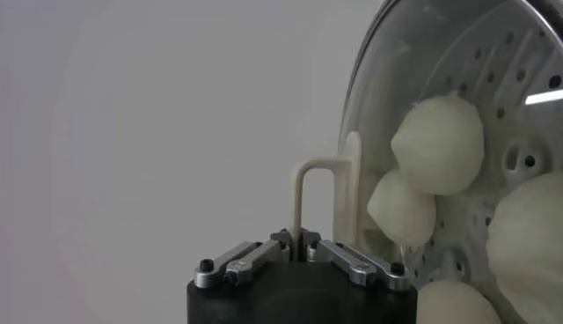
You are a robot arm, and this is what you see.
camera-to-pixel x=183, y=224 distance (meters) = 0.53
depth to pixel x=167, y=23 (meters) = 0.49
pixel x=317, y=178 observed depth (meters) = 0.53
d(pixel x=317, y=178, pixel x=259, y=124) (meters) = 0.14
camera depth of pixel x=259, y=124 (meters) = 0.53
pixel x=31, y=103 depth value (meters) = 0.49
